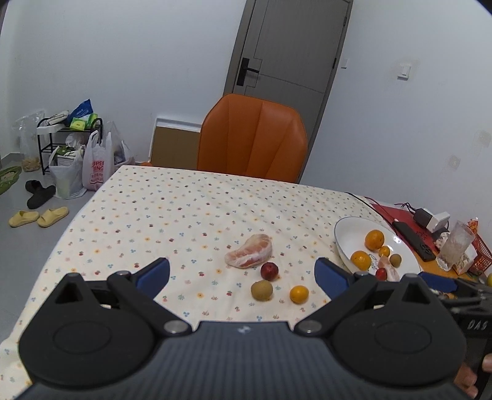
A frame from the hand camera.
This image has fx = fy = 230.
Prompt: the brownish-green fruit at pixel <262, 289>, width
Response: Approx. 28 mm.

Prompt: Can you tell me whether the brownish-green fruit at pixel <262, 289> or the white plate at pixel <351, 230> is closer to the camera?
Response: The brownish-green fruit.

